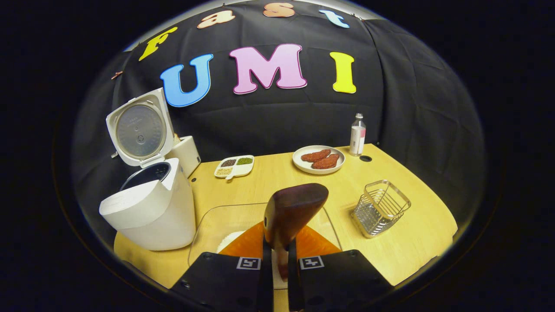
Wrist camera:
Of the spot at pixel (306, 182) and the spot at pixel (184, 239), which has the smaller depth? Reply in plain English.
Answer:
That's the spot at pixel (184, 239).
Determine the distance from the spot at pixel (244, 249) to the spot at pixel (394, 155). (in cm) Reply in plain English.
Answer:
About 103.2 centimetres apart.
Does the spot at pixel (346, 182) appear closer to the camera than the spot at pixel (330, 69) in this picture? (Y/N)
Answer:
Y
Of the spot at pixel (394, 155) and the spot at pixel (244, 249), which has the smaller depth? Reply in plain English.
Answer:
The closer one is the spot at pixel (244, 249).
